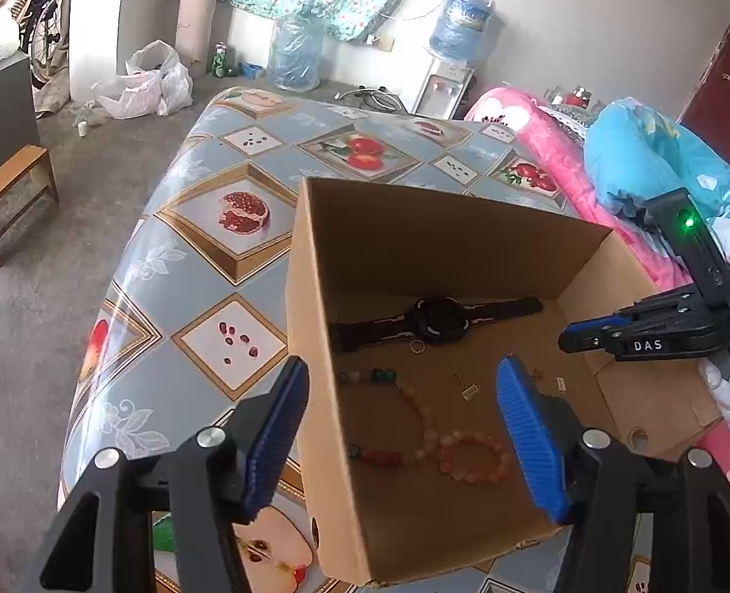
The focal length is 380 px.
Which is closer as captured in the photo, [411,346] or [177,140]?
[411,346]

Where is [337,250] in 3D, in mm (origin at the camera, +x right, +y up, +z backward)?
(-20, 32, -263)

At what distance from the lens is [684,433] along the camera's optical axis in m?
0.209

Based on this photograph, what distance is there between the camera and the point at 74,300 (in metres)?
0.674

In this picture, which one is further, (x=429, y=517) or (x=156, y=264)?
(x=156, y=264)

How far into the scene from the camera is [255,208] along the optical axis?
0.341 metres

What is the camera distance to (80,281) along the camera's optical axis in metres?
0.706

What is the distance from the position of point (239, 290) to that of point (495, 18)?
81.42 inches

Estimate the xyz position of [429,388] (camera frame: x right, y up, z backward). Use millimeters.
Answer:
(47, -68, -269)

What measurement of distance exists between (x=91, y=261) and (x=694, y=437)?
3.609 ft

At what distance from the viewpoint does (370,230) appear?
25.4 centimetres

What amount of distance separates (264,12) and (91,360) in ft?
6.225

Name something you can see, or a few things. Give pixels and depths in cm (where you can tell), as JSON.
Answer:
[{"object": "open cardboard box", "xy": [460, 240], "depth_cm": 27.5}, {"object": "black watch", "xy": [438, 319], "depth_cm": 29.6}, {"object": "coloured bead bracelet", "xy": [475, 436]}, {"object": "wooden stool", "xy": [10, 203]}, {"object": "fruit-patterned cloth", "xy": [227, 338], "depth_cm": 25.1}]

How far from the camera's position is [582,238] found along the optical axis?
0.977 feet

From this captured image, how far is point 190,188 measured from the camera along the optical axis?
332 millimetres

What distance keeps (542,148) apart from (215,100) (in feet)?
1.952

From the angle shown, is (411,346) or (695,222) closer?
(695,222)

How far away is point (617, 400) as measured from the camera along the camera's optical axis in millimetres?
284
